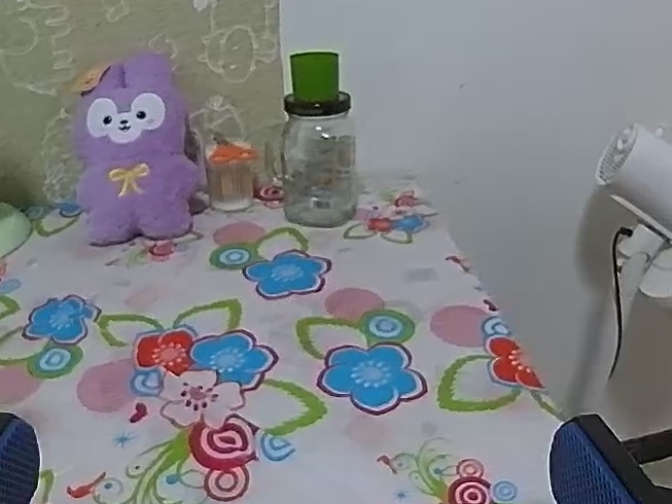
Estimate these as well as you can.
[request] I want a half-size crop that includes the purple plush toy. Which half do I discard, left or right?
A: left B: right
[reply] B
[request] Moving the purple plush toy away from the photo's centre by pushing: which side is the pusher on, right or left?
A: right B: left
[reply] A
